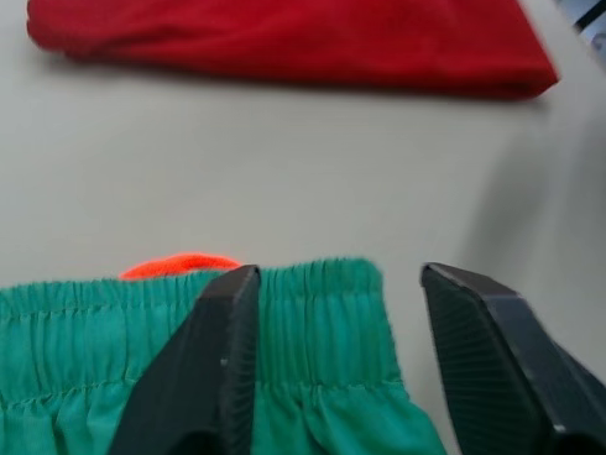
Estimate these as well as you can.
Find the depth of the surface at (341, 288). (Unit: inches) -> 4.1 in
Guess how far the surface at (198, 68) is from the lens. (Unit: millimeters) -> 217 mm
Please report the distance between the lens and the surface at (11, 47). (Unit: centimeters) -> 24.0 cm
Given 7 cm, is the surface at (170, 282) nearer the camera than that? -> no
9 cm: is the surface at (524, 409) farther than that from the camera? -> no
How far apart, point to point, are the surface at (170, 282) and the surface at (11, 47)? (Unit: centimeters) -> 20.5 cm
